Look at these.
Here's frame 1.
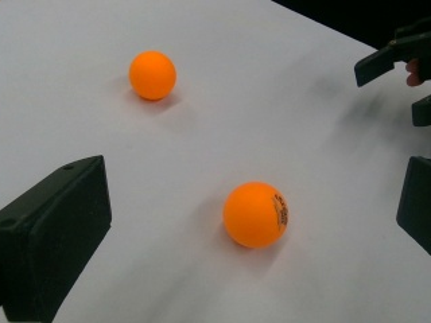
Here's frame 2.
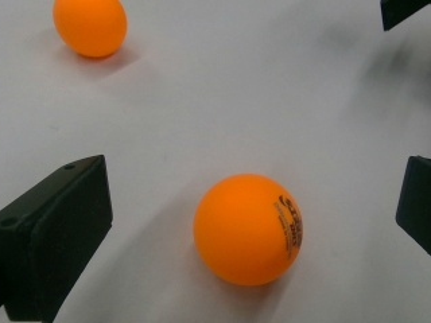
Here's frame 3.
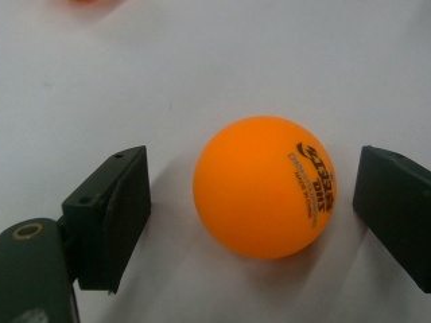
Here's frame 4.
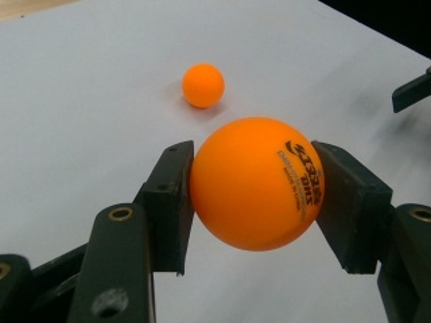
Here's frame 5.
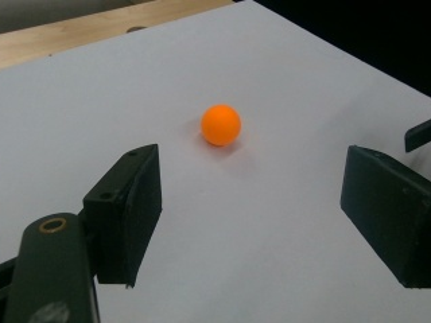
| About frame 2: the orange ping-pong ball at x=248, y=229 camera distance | 9.3 cm. |
